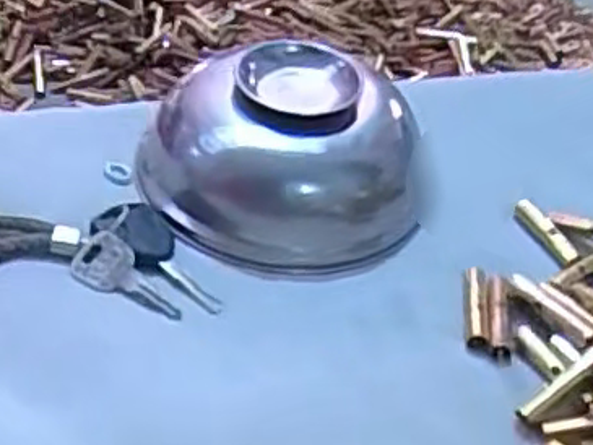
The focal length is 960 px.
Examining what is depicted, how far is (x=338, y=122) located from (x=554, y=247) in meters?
0.121

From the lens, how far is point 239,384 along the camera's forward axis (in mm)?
374

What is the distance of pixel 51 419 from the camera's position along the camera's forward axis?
1.127 feet

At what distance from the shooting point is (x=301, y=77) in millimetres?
459

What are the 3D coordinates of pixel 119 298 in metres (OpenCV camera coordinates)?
(-0.074, 0.031, 0.400)

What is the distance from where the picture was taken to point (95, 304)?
0.395 meters

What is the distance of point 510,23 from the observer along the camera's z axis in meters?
1.042

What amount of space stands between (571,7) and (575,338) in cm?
77.5

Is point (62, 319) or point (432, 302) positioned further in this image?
point (432, 302)

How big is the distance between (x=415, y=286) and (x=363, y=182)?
0.054 m

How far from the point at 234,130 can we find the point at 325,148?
0.043 metres

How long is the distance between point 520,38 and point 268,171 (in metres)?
0.675

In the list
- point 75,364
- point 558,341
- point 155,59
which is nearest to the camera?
point 75,364

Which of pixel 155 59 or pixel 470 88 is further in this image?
pixel 155 59

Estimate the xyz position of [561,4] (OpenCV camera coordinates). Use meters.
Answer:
(0.298, -0.246, 1.087)

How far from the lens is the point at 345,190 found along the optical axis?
442 millimetres

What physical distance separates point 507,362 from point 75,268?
0.186m

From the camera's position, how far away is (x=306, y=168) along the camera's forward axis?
1.420ft

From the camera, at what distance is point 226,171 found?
0.444m

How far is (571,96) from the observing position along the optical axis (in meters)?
0.556

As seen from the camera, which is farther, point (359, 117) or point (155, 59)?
point (155, 59)

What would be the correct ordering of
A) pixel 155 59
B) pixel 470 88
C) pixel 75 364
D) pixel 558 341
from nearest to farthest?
pixel 75 364 → pixel 558 341 → pixel 470 88 → pixel 155 59

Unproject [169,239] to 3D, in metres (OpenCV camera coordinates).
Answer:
(-0.057, 0.008, 0.428)
